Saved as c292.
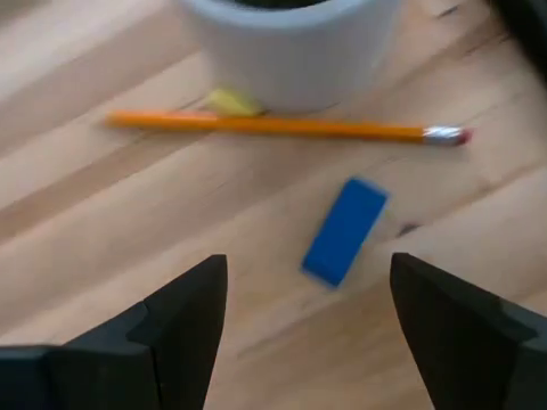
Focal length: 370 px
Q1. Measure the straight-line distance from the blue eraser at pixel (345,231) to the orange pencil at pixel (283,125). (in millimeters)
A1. 57

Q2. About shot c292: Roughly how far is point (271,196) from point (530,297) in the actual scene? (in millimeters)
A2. 120

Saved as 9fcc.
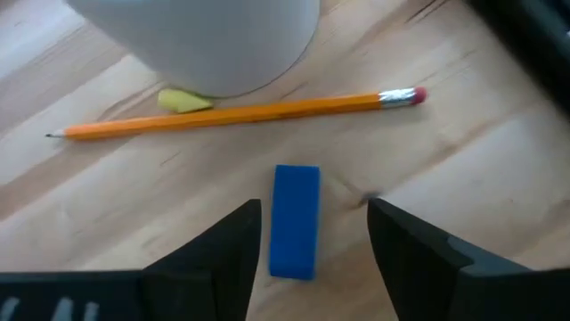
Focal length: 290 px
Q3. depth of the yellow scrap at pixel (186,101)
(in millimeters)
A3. 140

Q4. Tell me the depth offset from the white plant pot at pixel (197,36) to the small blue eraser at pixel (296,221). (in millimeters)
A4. 30

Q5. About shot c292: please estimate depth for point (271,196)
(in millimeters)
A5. 175

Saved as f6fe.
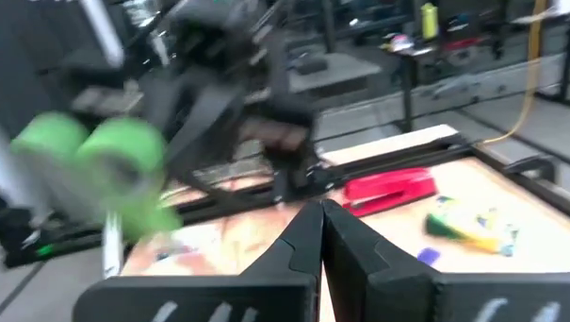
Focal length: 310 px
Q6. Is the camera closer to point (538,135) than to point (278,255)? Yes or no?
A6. no

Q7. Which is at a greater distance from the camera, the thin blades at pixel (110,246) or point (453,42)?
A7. point (453,42)

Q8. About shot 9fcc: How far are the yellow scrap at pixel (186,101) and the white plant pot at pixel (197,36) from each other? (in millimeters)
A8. 54

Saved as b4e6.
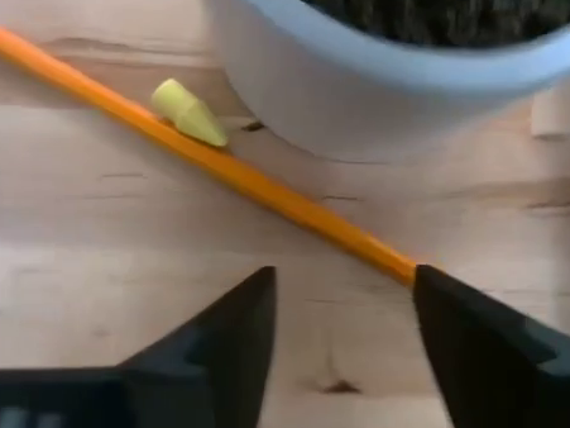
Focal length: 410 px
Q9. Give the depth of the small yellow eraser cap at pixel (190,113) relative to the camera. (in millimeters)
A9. 127

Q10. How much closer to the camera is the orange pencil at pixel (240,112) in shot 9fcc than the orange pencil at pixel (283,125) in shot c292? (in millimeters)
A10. 40

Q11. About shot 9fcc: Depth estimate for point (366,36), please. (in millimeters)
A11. 132

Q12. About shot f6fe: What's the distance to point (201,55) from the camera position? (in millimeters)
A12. 208

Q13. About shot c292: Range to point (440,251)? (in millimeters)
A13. 161

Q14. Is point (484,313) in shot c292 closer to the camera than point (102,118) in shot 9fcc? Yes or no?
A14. yes

